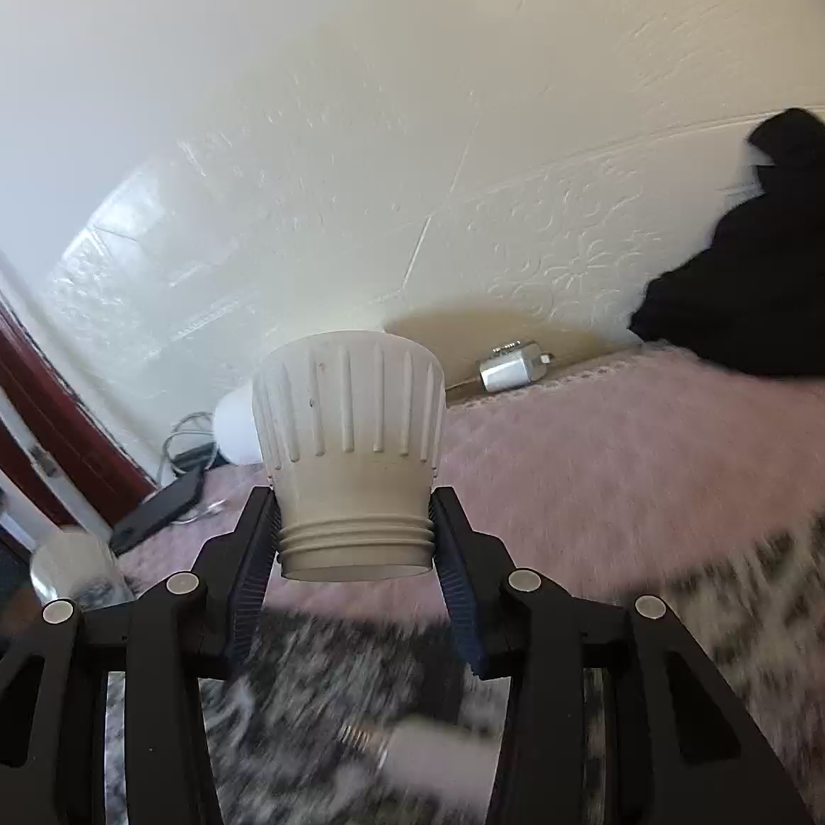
(1) Give your best guess for how wide the cream ribbed lamp housing is.
Solution: 50mm
(2) Check which of the cream ribbed lamp housing and the white charger is farther from the camera.
Solution: the white charger
(3) How far is the pink blanket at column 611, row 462 from me, looking through this camera?
Solution: 202mm
